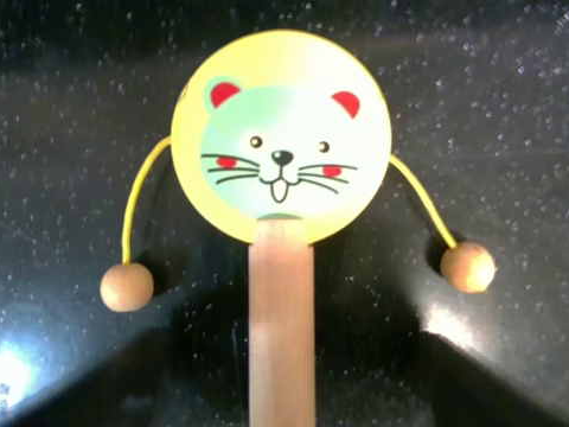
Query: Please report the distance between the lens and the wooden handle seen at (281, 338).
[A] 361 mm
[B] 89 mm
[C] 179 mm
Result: [B]
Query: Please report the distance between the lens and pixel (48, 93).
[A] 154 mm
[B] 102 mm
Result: [B]
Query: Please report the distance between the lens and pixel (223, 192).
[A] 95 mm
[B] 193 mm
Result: [A]
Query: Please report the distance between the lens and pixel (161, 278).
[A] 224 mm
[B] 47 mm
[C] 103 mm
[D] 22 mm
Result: [C]
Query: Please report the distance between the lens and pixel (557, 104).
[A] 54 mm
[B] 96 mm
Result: [B]
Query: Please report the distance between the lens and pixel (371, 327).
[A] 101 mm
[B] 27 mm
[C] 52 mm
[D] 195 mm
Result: [A]
